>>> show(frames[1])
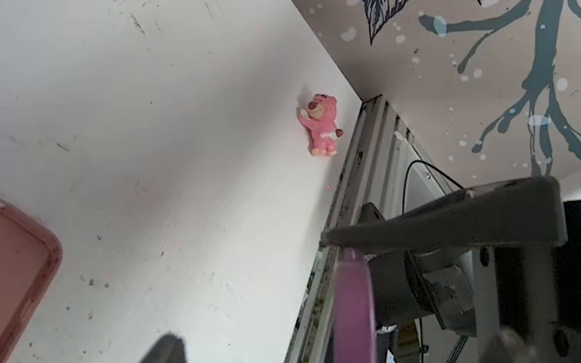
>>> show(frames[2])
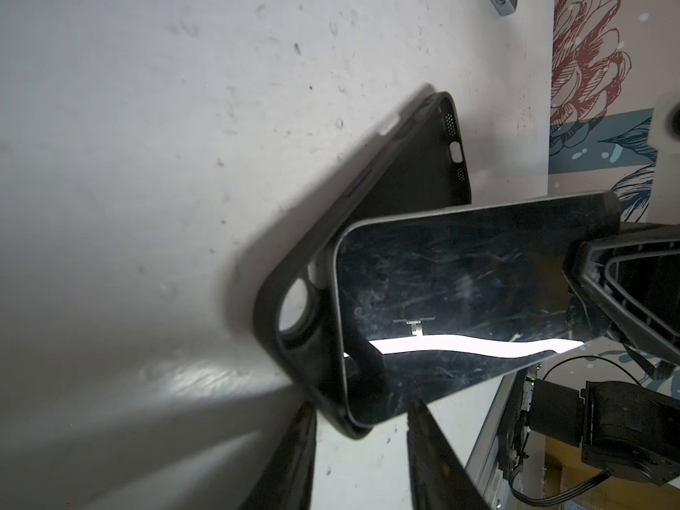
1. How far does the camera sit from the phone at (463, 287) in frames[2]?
roughly 11.2cm
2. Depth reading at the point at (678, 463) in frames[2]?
roughly 25.0cm
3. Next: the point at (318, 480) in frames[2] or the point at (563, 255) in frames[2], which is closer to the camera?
the point at (318, 480) in frames[2]
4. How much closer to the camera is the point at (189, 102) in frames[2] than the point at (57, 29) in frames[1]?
28.5cm
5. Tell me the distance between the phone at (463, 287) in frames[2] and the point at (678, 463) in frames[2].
roughly 34.8cm
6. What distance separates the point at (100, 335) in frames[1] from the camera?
roughly 31.9cm
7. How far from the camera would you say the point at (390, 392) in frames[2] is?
roughly 10.7cm
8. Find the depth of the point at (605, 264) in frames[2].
roughly 12.2cm
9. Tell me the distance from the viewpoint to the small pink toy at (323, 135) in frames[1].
roughly 54.0cm
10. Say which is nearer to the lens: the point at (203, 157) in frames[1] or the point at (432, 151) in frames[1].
the point at (203, 157) in frames[1]
